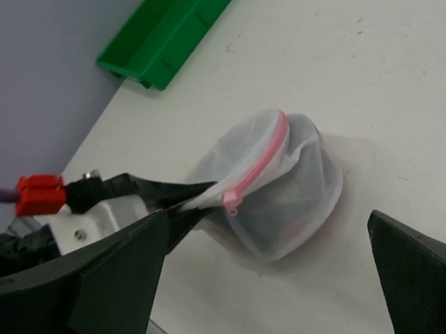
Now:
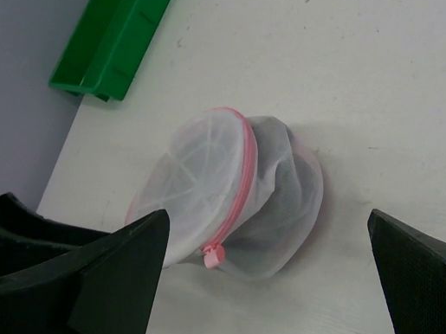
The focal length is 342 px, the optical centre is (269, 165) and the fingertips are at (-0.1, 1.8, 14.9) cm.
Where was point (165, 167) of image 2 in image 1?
[207, 157]
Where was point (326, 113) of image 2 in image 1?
[362, 138]
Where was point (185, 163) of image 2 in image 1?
[228, 156]
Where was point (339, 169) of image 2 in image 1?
[367, 191]
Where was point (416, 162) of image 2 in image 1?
[442, 198]
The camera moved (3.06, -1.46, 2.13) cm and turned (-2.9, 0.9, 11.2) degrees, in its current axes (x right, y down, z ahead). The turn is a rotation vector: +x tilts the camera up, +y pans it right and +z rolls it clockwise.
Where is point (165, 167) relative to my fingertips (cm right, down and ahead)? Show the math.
Same point in image 1: (207, 157)
Lens distortion: small
Without the rotation = (207, 157) rotated by (2.9, -0.9, -11.2) degrees = (199, 152)
Shift in x = 199 - 165 = 34 px
Pixels from centre = 199 - 269 = -70 px
Depth = (focal length * move right - pixels from centre * move ahead) / shift = (342 * 3.06 - (-70) * 2.13) / 34 = (1046.52 - (-149.1)) / 34 = 1195.62 / 34 = 35.2 cm
Right of the camera = (x - centre x) * depth / focal length = (165 - 269) * 35.2 / 342 = -10.7 cm
Down from the camera = (y - centre y) * depth / focal length = (167 - 165) * 35.2 / 342 = 0.2 cm
From the fingertips = (right, down, depth) - fingertips = (-10.7, 0.2, 35.2) - (-0.1, 1.8, 14.9) = (-10.6, -1.6, 20.3) cm
Would closing now pinch that exact spot? no
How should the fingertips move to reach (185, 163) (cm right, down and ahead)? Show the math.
Same point in image 1: (228, 156)
Lens distortion: small
Without the rotation = (228, 156) rotated by (2.9, -0.9, -11.2) degrees = (220, 147)
Shift in x = 220 - 185 = 35 px
Pixels from centre = 220 - 269 = -49 px
Depth = (focal length * move right - pixels from centre * move ahead) / shift = (342 * 3.06 - (-49) * 2.13) / 35 = (1046.52 - (-104.37)) / 35 = 1150.89 / 35 = 32.9 cm
Right of the camera = (x - centre x) * depth / focal length = (185 - 269) * 32.9 / 342 = -8.1 cm
Down from the camera = (y - centre y) * depth / focal length = (163 - 165) * 32.9 / 342 = -0.2 cm
From the fingertips = (right, down, depth) - fingertips = (-8.1, -0.2, 32.9) - (-0.1, 1.8, 14.9) = (-8.0, -2.0, 18.0) cm
Would closing now pinch that exact spot? no
